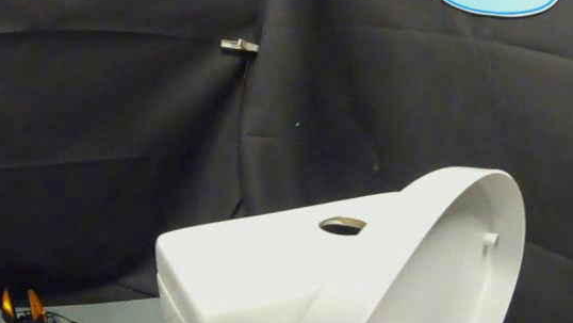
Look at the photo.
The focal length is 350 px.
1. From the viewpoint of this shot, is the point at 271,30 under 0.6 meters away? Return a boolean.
False
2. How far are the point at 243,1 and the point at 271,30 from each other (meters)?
0.125 meters
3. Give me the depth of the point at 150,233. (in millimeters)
925 millimeters
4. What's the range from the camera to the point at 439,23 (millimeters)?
617 millimeters
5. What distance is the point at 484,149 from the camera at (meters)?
0.568 meters
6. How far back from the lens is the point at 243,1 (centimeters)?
86.5 centimeters
